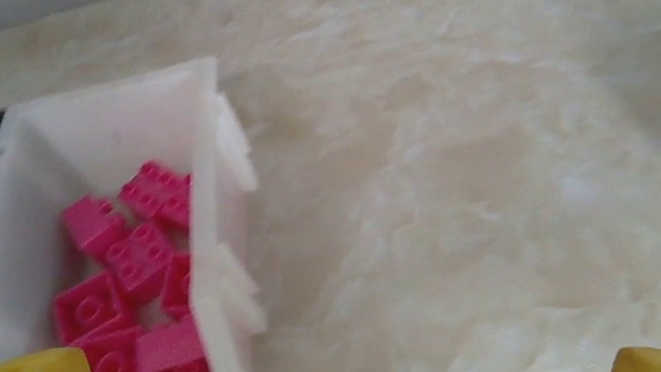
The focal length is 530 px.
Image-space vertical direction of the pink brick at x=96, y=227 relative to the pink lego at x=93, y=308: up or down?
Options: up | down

up

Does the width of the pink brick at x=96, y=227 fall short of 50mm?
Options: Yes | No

Yes

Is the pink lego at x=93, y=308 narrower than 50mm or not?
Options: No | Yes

Yes

